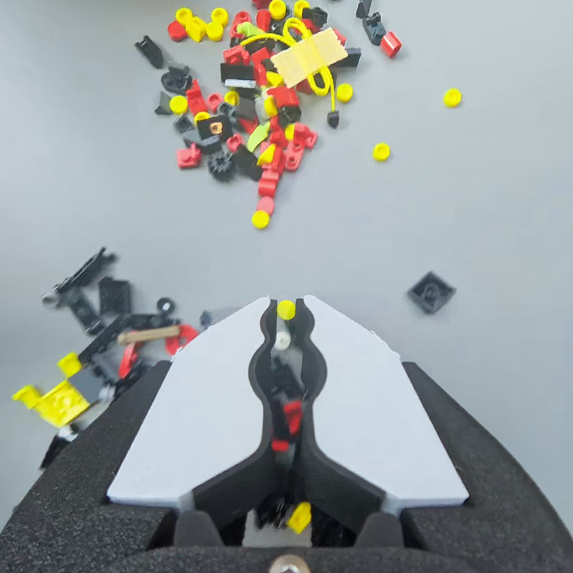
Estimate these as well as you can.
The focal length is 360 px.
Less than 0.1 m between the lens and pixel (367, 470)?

Yes.

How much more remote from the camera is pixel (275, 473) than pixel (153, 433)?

0.081 m.

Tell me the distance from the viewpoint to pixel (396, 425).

0.074 m.

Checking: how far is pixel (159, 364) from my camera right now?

0.092 m.

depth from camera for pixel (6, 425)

0.157 m.

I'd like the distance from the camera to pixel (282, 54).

0.180 m.

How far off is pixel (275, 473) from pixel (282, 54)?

0.192 m.

